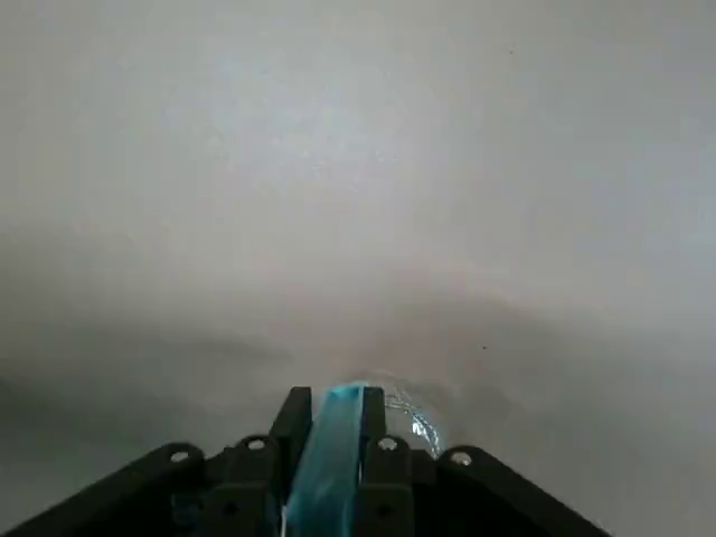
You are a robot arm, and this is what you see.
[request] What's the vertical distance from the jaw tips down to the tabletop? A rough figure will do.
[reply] I'd estimate 107 millimeters.
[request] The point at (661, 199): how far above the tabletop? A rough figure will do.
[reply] Its height is 0 millimeters.
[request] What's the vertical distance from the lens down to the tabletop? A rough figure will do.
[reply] The camera is at 256 millimeters.
